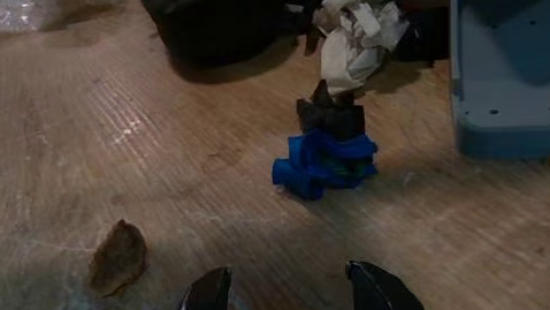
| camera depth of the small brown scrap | 16.1 cm |
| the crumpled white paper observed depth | 18.9 cm |
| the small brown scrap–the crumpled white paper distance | 12.7 cm |
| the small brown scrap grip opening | 1.8 cm |
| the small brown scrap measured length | 2.5 cm |
